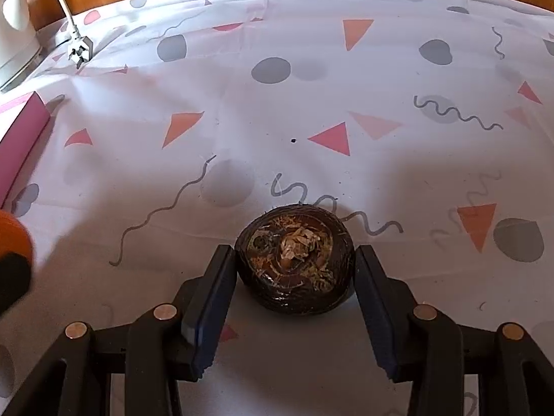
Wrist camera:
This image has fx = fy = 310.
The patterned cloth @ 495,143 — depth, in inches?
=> 7 inches.
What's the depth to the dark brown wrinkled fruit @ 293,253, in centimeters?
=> Approximately 11 centimeters.
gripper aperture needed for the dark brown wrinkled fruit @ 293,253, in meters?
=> About 0.04 meters across.
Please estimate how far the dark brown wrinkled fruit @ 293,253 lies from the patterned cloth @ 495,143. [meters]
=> Best guess: 0.15 meters.
